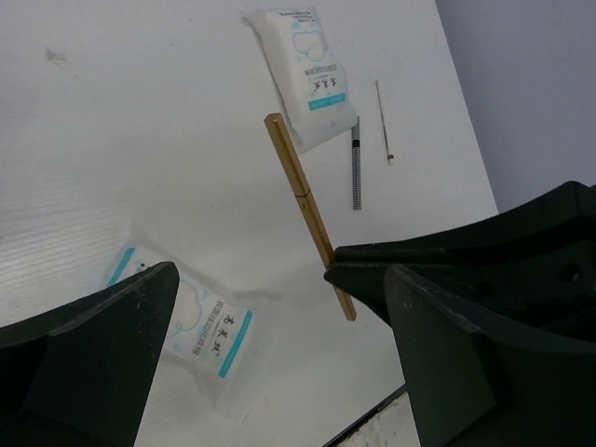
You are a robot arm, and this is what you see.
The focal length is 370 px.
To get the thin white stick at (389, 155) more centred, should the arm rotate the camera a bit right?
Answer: yes
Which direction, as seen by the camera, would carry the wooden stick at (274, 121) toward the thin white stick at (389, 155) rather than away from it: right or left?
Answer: right
